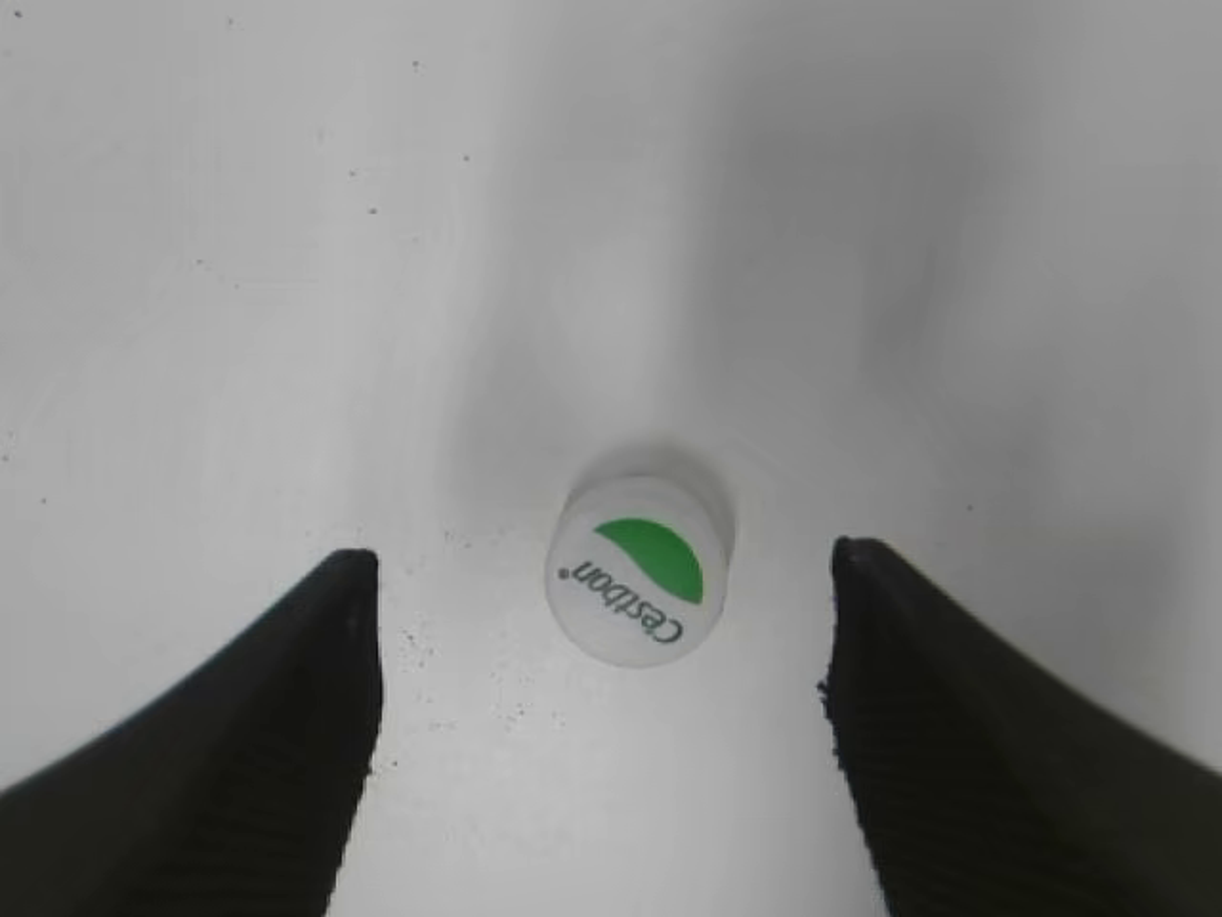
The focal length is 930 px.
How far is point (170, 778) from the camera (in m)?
0.07
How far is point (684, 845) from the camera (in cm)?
17.4
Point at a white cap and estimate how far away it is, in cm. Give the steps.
Position in the image: (638, 553)
Endpoints: (636, 476), (636, 665)
Span in pixels = 665 - 476 = 189 px
Physical span ≈ 3.1 cm
Depth = focal length * physical span / span in pixels = 930 * 3.1 / 189 = 15.3 cm
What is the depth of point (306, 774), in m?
0.10
